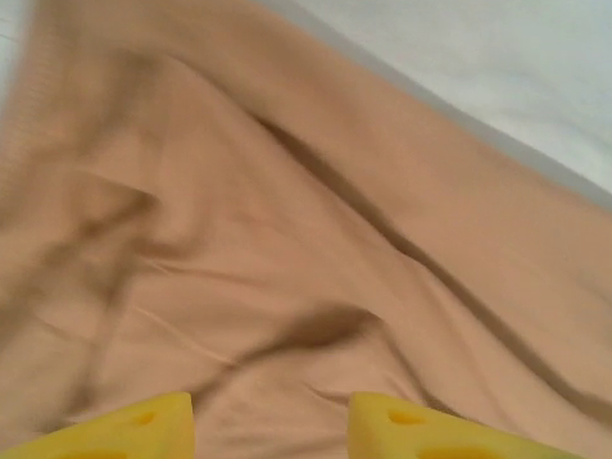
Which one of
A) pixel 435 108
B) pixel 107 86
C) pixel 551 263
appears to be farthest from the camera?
pixel 551 263

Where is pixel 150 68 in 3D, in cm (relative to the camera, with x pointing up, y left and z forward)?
(5.4, 5.2, 16.5)

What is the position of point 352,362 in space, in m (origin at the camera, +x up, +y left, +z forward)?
(-0.053, -0.018, 0.204)

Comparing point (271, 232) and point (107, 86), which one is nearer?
point (107, 86)

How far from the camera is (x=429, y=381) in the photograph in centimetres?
21.2

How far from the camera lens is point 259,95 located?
173 millimetres

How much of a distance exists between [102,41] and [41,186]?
5.4 cm

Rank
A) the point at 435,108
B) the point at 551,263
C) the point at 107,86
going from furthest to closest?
the point at 551,263, the point at 435,108, the point at 107,86

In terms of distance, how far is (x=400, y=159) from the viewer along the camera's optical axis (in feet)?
0.613

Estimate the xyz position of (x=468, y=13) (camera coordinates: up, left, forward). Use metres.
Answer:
(0.075, -0.056, 0.178)

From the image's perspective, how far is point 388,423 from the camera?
7.7cm

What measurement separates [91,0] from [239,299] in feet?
0.376

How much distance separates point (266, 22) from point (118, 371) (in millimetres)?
139

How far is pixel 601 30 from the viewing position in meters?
0.187

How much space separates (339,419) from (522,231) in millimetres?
105

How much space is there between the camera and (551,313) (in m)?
0.213

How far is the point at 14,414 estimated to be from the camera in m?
0.187

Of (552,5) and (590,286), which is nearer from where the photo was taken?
(552,5)

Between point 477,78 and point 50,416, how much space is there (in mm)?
205

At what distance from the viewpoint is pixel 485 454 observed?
2.80 inches

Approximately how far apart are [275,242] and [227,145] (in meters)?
0.040

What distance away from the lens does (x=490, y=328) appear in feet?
0.691
